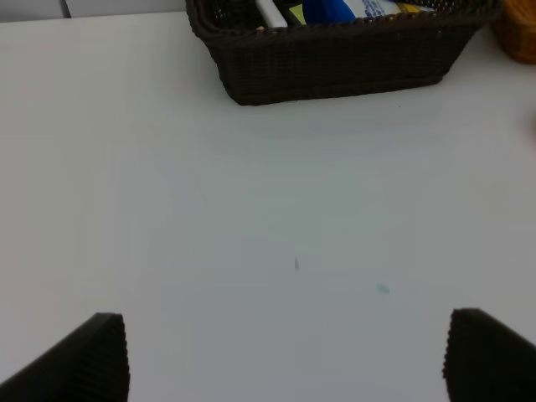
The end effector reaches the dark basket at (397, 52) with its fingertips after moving 12.2 cm right, 1.6 cm up and 42.3 cm forward.
